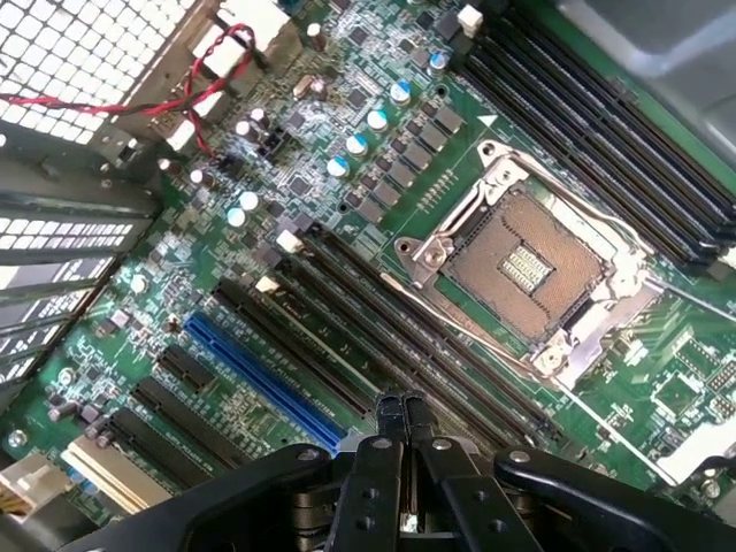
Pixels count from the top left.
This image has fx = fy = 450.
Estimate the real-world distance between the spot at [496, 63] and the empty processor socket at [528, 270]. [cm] Around 9.0 cm.
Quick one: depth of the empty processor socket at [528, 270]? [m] I'd say 0.203 m.
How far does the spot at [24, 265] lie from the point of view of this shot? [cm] Estimated at 15.1 cm.
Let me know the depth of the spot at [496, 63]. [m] The camera is 0.191 m from the spot at [496, 63].
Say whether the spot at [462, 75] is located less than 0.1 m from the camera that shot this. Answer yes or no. no
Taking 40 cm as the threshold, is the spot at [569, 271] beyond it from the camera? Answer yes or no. no
